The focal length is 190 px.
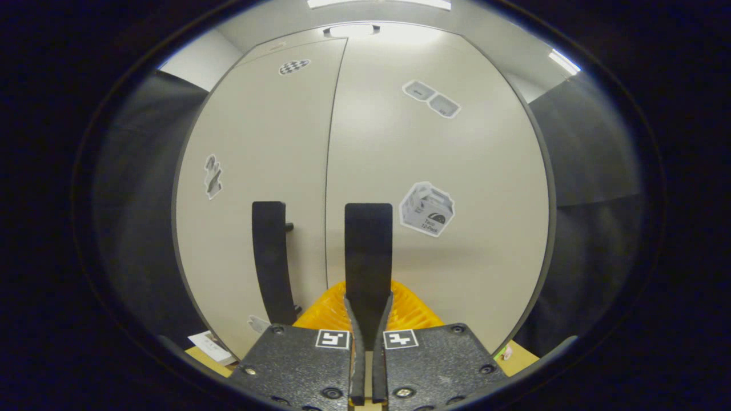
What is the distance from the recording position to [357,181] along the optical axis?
155mm

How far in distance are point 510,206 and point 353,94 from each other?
210 millimetres

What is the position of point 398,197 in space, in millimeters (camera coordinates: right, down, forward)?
(27, -12, 152)

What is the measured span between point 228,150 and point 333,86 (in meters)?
0.151

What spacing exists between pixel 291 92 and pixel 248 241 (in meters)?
0.200

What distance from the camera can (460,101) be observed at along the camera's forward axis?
0.150 meters

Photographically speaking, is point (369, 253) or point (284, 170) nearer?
point (369, 253)

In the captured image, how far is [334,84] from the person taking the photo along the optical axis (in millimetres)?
159

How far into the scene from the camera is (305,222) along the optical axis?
157 millimetres

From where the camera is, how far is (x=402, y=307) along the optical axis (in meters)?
0.093

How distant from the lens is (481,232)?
0.486 ft

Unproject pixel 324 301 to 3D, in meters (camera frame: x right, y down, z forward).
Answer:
(-0.028, 0.067, 0.103)

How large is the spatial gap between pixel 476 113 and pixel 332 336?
24.5 centimetres

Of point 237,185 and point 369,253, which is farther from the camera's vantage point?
point 237,185

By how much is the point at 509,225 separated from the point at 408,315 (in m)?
0.148

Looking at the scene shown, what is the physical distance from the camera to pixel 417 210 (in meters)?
0.151

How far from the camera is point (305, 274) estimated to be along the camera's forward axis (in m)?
0.156

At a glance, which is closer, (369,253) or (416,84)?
(369,253)

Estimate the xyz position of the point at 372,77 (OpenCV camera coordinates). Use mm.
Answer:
(7, -172, 157)

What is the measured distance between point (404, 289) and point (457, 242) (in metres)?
0.071

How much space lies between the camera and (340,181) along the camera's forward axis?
0.155 m
